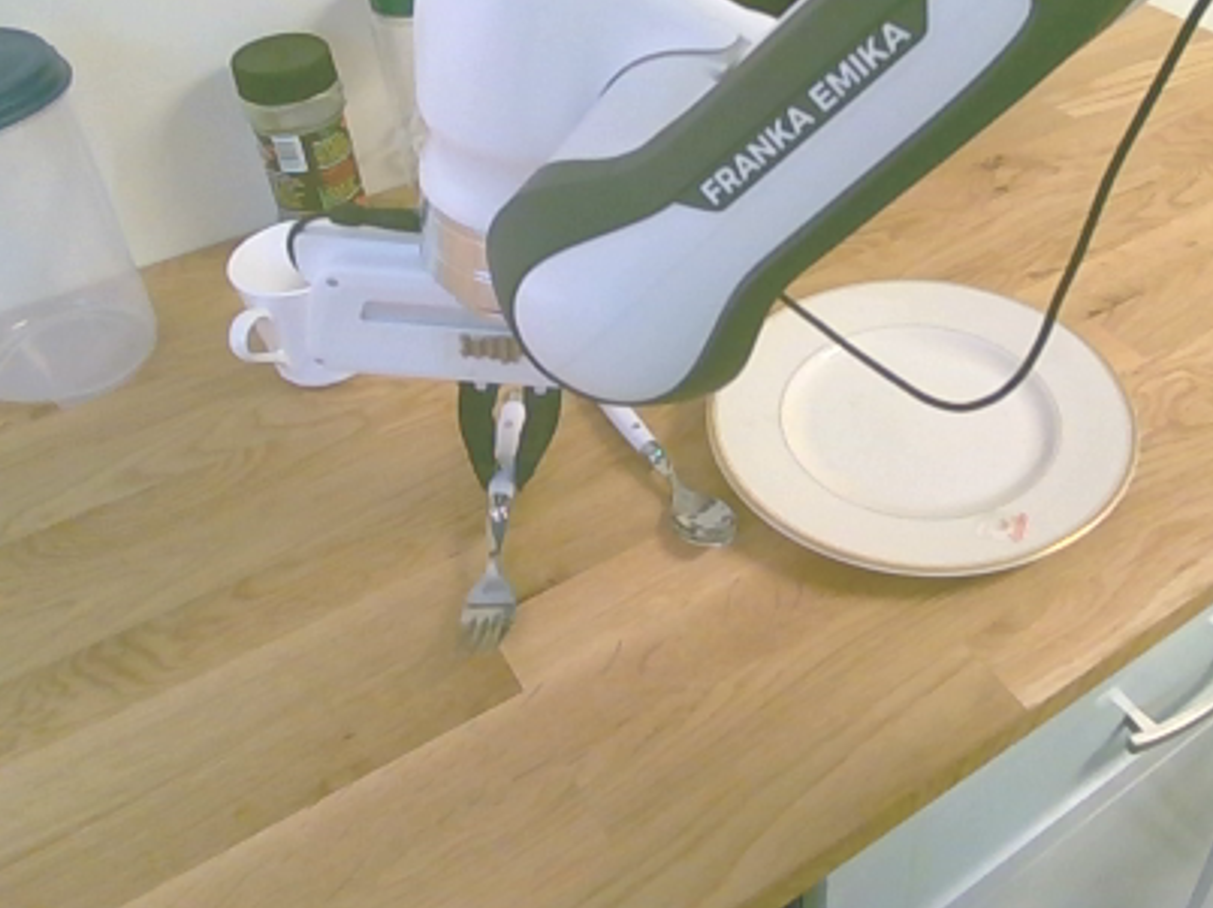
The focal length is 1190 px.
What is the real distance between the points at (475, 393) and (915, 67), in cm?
36.4
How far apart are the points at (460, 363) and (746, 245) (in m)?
0.269
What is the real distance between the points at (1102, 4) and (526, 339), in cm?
21.5
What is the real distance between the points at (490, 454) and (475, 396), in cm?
4.7
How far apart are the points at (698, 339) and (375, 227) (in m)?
0.225
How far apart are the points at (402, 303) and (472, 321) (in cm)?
3.3
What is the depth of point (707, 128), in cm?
35.3
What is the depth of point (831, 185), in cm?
35.3
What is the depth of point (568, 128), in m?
0.472
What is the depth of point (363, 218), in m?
0.544
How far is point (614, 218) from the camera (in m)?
0.373
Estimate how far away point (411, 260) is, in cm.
55.1
